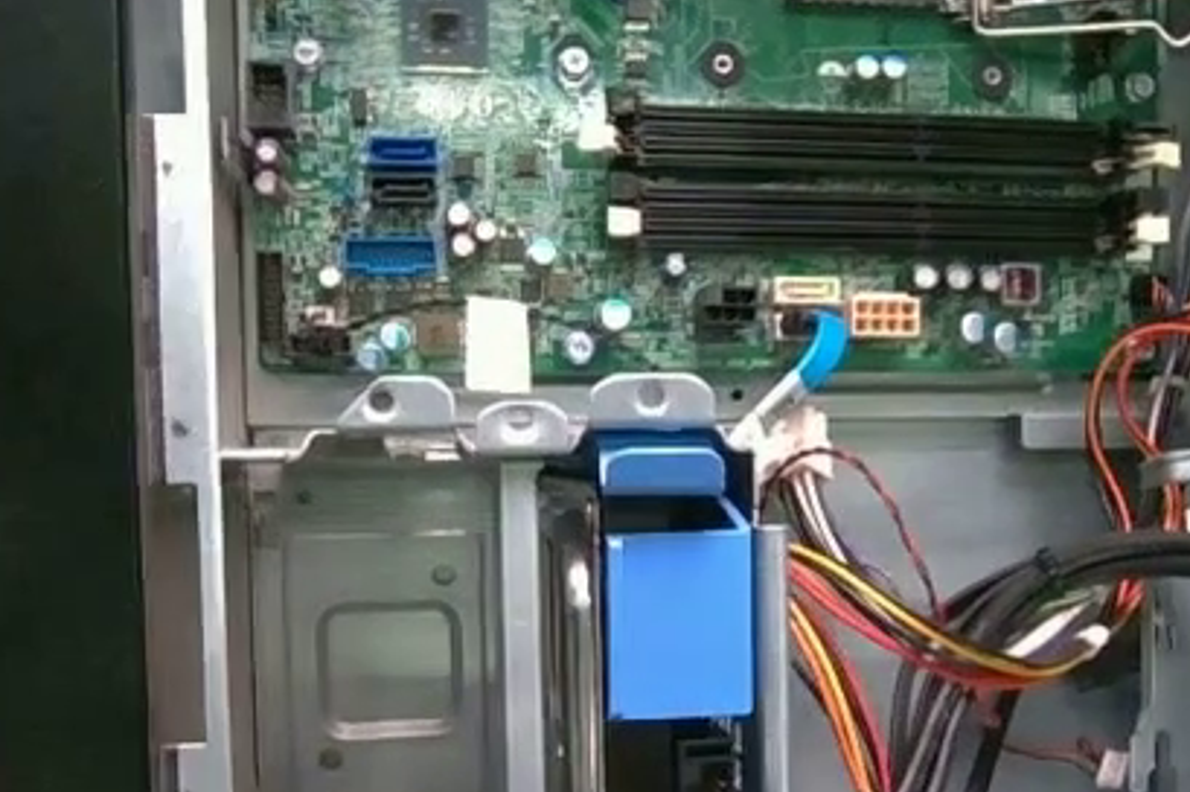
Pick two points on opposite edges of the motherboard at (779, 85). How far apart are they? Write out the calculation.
Physical size ≈ 24.3 cm
Edges: (245, 85), (1156, 85)
Size in the image = 1156 − 245 = 911 px
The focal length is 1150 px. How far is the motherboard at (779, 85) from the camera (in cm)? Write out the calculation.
Depth = focal length × physical size ÷ size in the image = 1150 × 24.3 ÷ 911 = 30.7 cm
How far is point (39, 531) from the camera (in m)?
0.13
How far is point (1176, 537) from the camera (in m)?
0.26
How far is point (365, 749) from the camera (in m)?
0.31
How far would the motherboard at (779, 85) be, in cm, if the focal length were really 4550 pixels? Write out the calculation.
Depth = focal length × physical size ÷ size in the image = 4550 × 24.3 ÷ 911 = 121.4 cm
